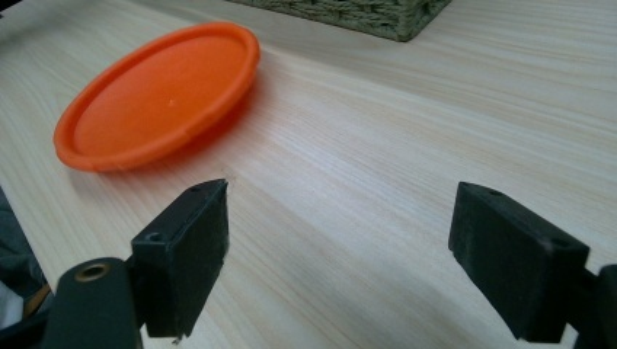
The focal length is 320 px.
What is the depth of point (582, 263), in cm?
6.1
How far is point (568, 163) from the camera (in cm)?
13.9
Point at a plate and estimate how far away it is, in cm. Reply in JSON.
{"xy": [159, 93], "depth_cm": 23.9}
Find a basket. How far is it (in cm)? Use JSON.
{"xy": [357, 15], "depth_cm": 22.6}
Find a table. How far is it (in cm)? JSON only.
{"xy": [406, 146], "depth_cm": 16.4}
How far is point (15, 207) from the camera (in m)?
0.21
